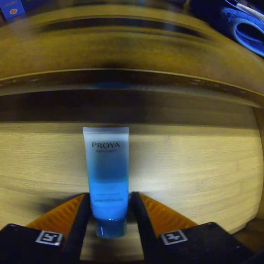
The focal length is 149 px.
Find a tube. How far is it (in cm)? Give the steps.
Pixel: (106, 173)
Endpoints: (88, 182), (128, 182)
Span in the image = 128 - 88 = 40 px
Actual span ≈ 3.3 cm
Depth = focal length · actual span / span in the image = 149 · 3.3 / 40 = 12.3 cm
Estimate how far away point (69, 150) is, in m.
0.139
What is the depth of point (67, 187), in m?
0.134
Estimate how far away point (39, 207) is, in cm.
13.1
